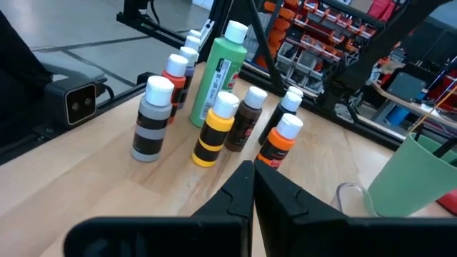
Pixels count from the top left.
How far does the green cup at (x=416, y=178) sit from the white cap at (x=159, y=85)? approximately 0.347 meters
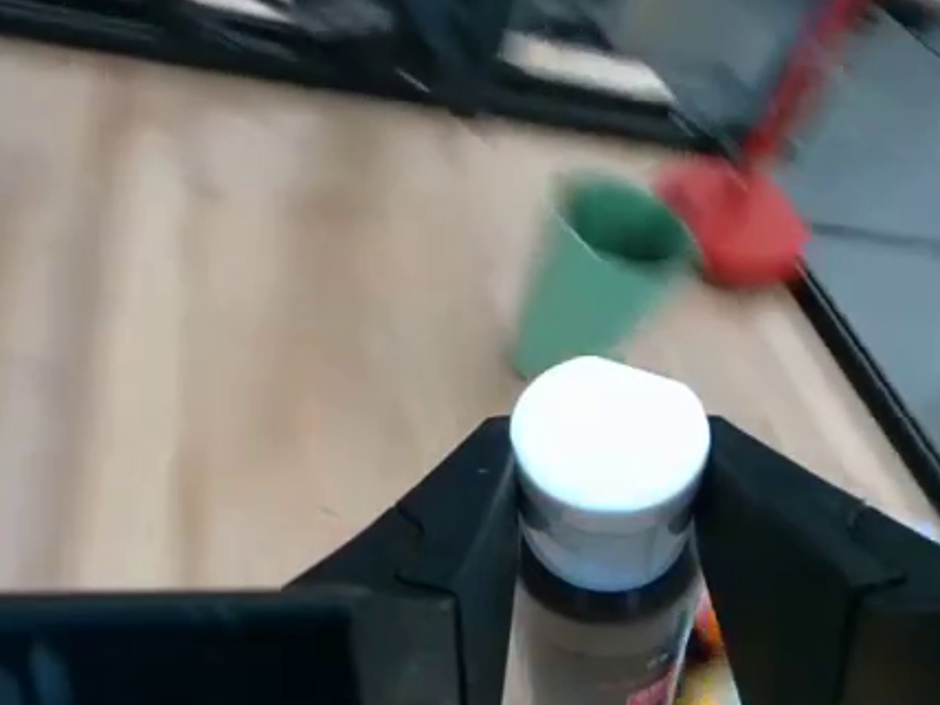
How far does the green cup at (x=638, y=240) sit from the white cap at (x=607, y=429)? approximately 0.343 meters
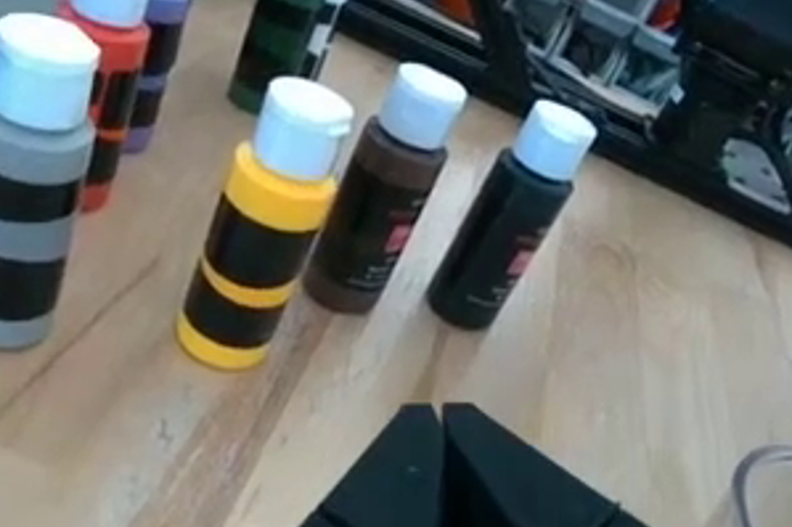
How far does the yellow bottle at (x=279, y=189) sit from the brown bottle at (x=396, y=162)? approximately 0.066 meters
